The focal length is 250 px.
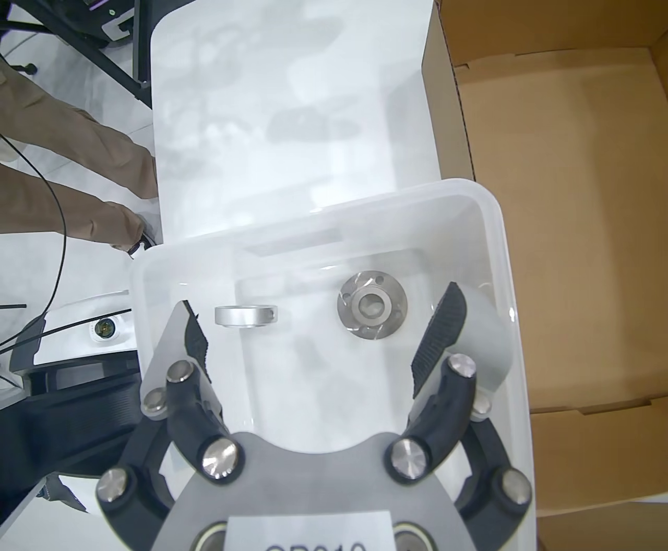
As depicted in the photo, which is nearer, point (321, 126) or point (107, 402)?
point (321, 126)

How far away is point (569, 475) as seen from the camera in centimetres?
13.9

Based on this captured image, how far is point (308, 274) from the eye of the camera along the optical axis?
21.9 centimetres

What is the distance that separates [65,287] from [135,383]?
819 mm

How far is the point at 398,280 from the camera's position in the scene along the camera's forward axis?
0.20m

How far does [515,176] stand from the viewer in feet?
0.61

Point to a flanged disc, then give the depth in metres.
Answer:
[371,307], 0.203 metres

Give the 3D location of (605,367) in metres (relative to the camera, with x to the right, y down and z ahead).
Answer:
(0.202, 0.069, 0.170)

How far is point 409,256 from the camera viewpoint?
202mm

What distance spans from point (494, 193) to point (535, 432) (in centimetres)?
17.8

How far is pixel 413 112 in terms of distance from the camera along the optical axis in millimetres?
204

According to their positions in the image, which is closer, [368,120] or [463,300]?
[463,300]

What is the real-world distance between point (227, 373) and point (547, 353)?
265mm

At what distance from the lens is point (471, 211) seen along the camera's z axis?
115mm

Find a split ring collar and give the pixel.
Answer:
[246,315]

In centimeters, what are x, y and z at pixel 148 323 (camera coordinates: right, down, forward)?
(-10.7, 2.9, 14.2)

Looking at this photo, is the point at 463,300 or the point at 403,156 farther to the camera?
the point at 403,156

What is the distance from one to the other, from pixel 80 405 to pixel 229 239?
712 mm

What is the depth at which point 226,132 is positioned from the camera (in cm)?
23.8

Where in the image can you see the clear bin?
(491, 219)
